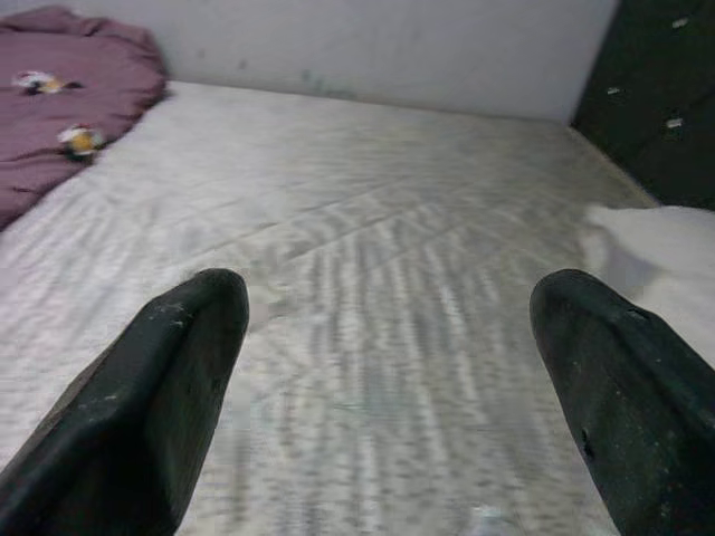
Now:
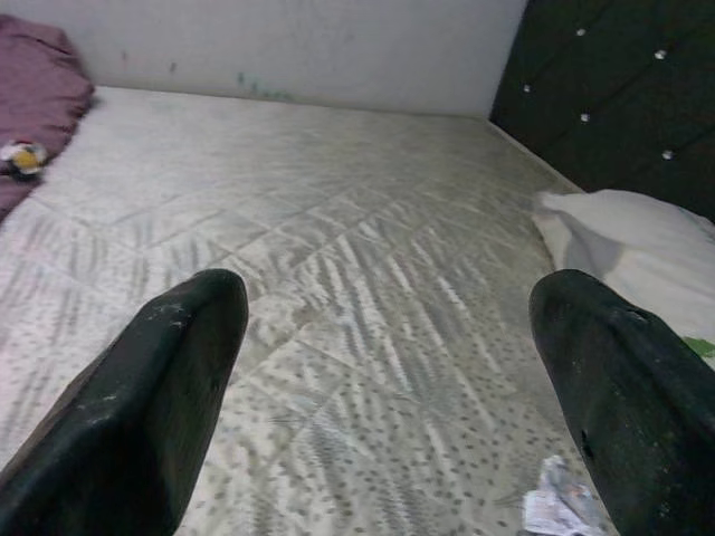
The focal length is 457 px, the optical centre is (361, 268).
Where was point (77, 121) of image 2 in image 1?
[143, 111]
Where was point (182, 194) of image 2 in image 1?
[210, 182]
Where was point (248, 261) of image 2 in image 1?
[245, 251]
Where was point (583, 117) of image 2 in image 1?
[670, 123]
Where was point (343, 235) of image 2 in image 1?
[353, 233]
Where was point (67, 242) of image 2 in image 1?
[93, 218]
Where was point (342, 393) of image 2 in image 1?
[285, 392]
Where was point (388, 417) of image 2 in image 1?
[324, 425]
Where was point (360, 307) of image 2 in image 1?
[341, 308]
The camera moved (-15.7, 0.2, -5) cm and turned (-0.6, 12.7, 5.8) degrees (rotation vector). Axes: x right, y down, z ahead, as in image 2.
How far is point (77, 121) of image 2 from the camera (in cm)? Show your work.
In image 1: (143, 111)
Lens distortion: small
With the camera's turn undone = (143, 111) rotated by (0.6, -12.7, -5.8) degrees = (-18, 113)
Disparity in x = -18 - 77 = -95 px
Pixels from centre = -18 - 361 = -379 px
Depth = (focal length * move right - pixels from centre * move ahead) / disparity = (457 * (-15.7) - (-379) * (-5)) / (-95) = (-7174.9 - 1895) / (-95) = -9069.9 / (-95) = 95.5 cm
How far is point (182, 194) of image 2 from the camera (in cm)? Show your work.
In image 1: (210, 182)
Lens distortion: small
With the camera's turn undone = (210, 182) rotated by (0.6, -12.7, -5.8) degrees = (77, 190)
Disparity in x = 77 - 182 = -105 px
Pixels from centre = 77 - 361 = -284 px
Depth = (focal length * move right - pixels from centre * move ahead) / disparity = (457 * (-15.7) - (-284) * (-5)) / (-105) = (-7174.9 - 1420) / (-105) = -8594.9 / (-105) = 81.9 cm
